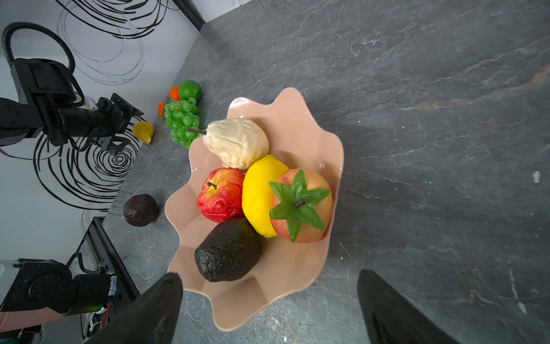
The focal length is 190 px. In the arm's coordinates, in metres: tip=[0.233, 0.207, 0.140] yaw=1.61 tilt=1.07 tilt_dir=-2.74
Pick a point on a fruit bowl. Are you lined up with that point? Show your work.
Fruit bowl: at (287, 269)
Where the gripper would land, going straight down: (313, 280)
Offset right in the picture ≈ -0.037 m
Offset up in the picture ≈ 0.008 m
Picture right, in the arm's axes = (cos(yaw), sin(yaw)) = (cos(1.61), sin(1.61)) = (-0.039, 0.999)
Picture up, in the arm's axes = (-sin(yaw), cos(yaw)) = (-0.999, -0.039)
Move = offset right × picture right + offset up × picture up = -0.037 × (-0.039, 0.999) + 0.008 × (-0.999, -0.039) = (-0.007, -0.037) m
New position = tip + move = (0.233, 0.207) + (-0.007, -0.037) = (0.226, 0.170) m
Length of the move = √((-0.007)² + (-0.037)²) = 0.038 m
Lined up (within 0.02 m)? 0.038 ≥ 0.02, so no
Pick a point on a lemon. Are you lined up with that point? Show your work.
Lemon: at (268, 168)
Where the gripper would land, going straight down: (313, 280)
Offset right in the picture ≈ -0.040 m
Offset up in the picture ≈ 0.101 m
Picture right, in the arm's axes = (cos(yaw), sin(yaw)) = (cos(1.61), sin(1.61)) = (-0.039, 0.999)
Picture up, in the arm's axes = (-sin(yaw), cos(yaw)) = (-0.999, -0.039)
Move = offset right × picture right + offset up × picture up = -0.040 × (-0.039, 0.999) + 0.101 × (-0.999, -0.039) = (-0.099, -0.044) m
New position = tip + move = (0.233, 0.207) + (-0.099, -0.044) = (0.134, 0.163) m
Length of the move = √((-0.099)² + (-0.044)²) = 0.108 m
Lined up (within 0.02 m)? 0.108 ≥ 0.02, so no
